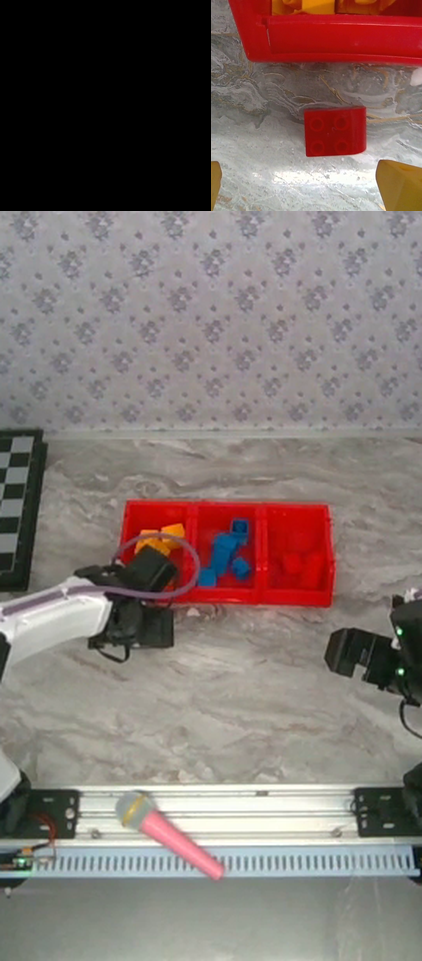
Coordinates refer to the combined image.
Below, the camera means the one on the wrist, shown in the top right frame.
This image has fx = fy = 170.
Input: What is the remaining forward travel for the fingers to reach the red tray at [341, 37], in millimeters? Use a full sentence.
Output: Ignoring sideways offset, the red tray at [341, 37] is ahead of the fingertips along the gripper's pointing direction by 28 millimeters.
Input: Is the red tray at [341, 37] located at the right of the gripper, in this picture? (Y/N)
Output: Y.
